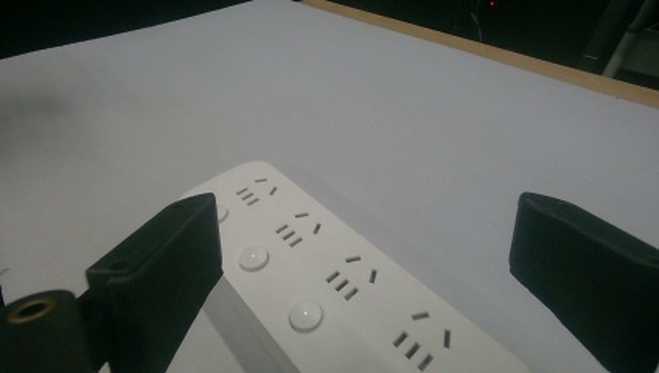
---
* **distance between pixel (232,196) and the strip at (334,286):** 9 cm
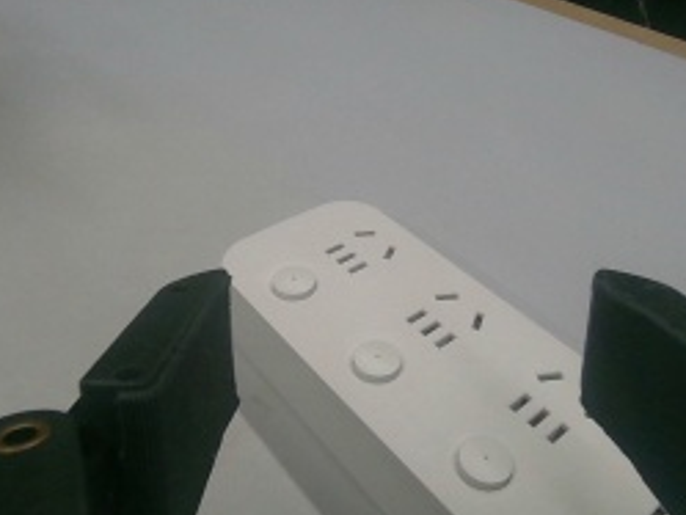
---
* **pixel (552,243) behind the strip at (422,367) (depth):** 10 cm
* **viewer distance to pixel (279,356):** 19 cm
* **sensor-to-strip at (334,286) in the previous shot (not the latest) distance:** 16 cm
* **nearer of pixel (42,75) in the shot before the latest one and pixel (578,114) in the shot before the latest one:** pixel (578,114) in the shot before the latest one
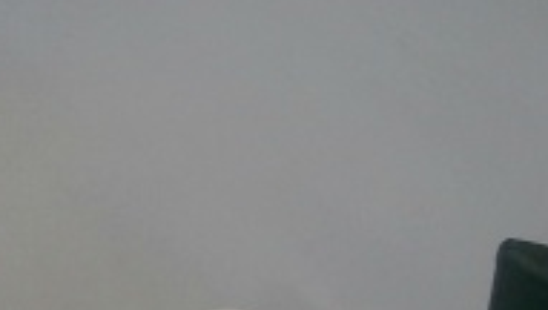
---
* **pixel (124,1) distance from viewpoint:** 38 cm
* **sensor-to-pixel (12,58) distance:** 33 cm
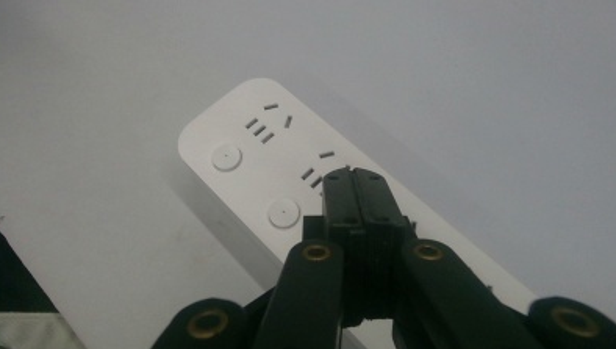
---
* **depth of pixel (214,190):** 17 cm
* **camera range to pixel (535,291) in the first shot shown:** 9 cm
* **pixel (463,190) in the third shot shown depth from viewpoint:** 31 cm
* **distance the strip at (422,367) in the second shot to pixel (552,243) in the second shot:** 13 cm
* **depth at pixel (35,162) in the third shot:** 28 cm
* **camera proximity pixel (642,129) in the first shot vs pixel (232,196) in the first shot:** pixel (232,196) in the first shot
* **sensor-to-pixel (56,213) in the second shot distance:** 27 cm
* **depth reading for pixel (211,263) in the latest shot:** 18 cm
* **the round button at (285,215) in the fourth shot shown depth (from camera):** 16 cm
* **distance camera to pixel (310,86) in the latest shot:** 23 cm
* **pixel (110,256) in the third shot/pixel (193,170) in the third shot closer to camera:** pixel (110,256) in the third shot
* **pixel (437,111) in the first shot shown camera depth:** 33 cm
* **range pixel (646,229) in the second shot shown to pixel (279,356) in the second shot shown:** 19 cm
